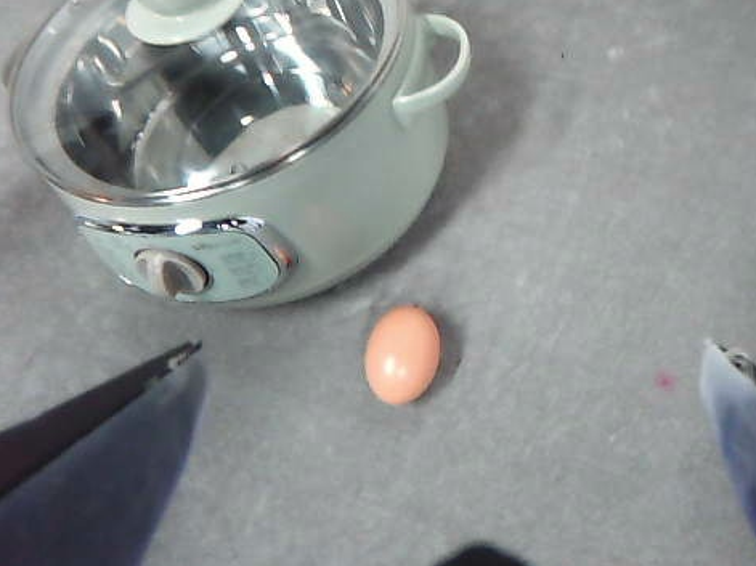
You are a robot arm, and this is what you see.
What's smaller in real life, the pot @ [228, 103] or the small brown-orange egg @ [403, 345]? The small brown-orange egg
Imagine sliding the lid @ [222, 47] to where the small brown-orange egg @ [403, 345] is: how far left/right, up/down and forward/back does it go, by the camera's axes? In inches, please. Right 5.2 in / down 7.4 in / back 3.4 in
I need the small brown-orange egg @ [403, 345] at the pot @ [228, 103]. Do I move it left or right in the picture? Left
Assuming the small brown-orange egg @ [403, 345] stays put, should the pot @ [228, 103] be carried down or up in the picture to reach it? Down
